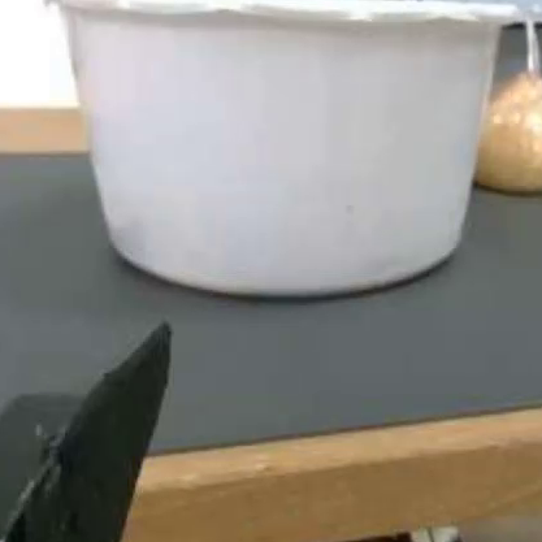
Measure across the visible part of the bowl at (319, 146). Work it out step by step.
Physical span ≈ 18.4 cm
Endpoints: (87, 136), (476, 154)
Span in pixels = √((476 - 87)² + (154 - 136)²) = 389 px
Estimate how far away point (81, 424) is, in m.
0.095
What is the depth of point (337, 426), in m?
0.216
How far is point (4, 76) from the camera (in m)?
0.735
